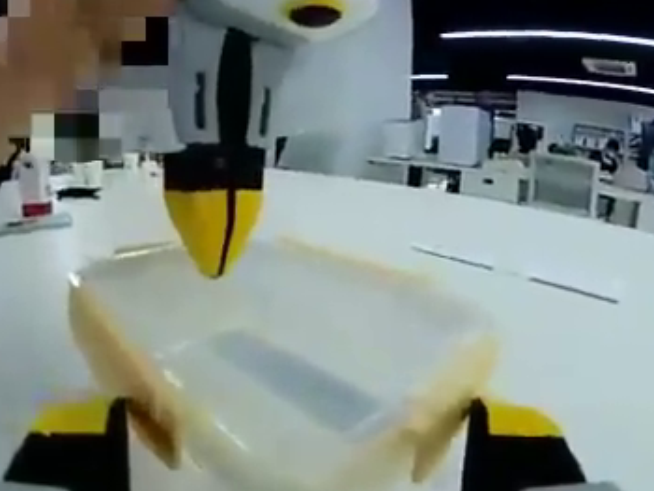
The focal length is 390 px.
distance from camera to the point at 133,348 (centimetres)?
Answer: 12.1 cm.
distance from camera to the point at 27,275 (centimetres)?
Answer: 36.4 cm.
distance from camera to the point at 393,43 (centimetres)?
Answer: 324.1 cm.
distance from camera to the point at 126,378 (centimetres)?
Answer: 11.5 cm.
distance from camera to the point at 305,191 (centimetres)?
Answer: 106.0 cm.
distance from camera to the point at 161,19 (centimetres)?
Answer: 14.6 cm.
